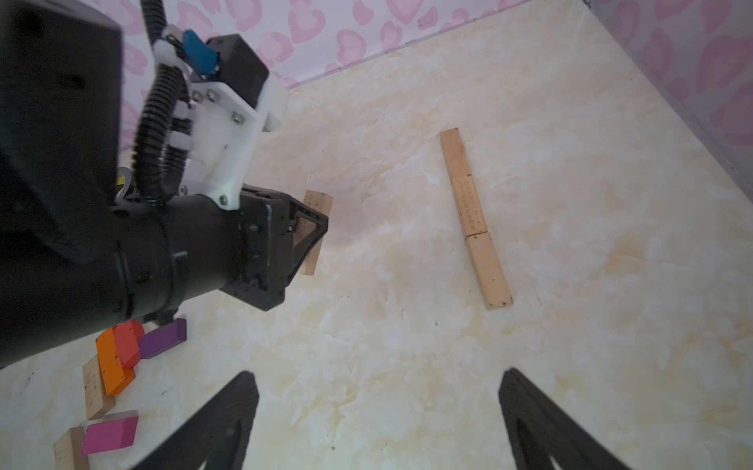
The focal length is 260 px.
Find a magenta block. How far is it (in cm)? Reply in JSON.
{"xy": [109, 436], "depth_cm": 31.6}
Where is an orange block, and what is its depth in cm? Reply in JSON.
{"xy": [111, 366], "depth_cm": 35.4}
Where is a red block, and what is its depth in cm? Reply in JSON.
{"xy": [128, 340], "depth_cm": 36.3}
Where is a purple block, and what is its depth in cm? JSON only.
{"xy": [162, 338], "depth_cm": 35.1}
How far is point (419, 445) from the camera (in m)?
0.249
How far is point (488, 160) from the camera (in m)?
0.345
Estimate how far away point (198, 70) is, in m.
0.143
